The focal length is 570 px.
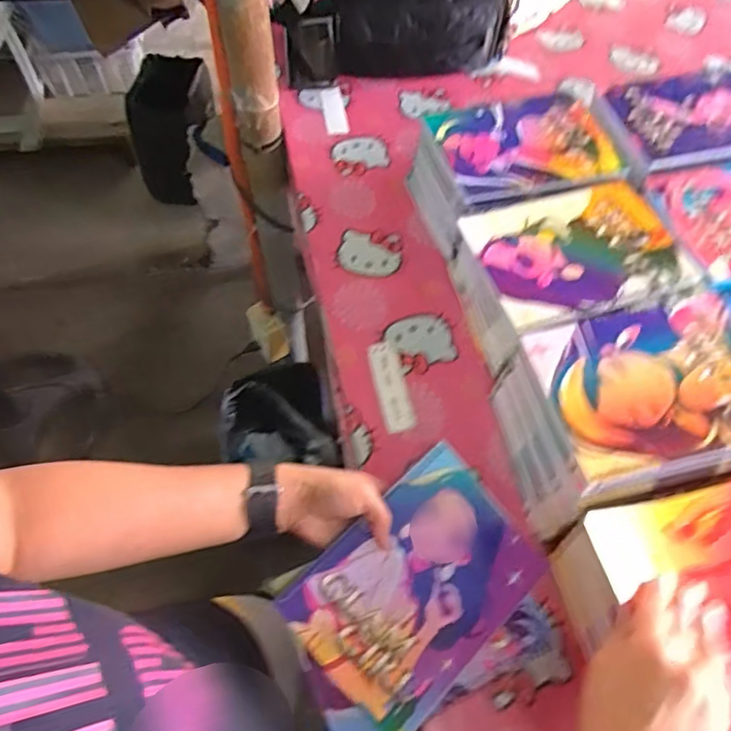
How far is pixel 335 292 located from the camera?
67.5cm

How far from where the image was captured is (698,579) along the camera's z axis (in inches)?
16.21

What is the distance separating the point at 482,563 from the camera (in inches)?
19.41

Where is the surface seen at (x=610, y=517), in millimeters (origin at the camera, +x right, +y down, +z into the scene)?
(182, 113, 421)

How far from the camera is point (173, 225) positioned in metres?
1.91

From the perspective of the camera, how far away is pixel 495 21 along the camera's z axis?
2.748ft

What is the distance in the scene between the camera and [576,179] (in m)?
0.63

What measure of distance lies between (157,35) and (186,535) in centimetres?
236.3

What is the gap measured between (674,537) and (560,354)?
172 mm

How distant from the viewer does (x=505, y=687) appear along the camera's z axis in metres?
0.47

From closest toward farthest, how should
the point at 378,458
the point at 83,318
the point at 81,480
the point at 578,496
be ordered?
the point at 81,480, the point at 578,496, the point at 378,458, the point at 83,318

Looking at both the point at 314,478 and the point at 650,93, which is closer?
the point at 314,478

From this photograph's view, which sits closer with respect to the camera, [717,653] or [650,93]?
[717,653]

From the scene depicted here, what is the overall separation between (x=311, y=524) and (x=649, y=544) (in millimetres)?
258

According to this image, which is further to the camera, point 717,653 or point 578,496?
point 578,496

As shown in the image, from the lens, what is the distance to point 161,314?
1.73m

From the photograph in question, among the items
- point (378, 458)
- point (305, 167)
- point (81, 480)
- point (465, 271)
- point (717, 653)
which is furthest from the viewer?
point (305, 167)

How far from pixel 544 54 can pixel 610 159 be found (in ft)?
1.38

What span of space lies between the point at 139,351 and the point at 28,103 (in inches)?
36.16

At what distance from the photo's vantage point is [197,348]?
1.72 m

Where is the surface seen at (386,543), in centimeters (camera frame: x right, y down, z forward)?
(1.8, 15.0, 47.6)

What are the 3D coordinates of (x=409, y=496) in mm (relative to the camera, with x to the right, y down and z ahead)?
(39, 115, 497)

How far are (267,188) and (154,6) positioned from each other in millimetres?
917
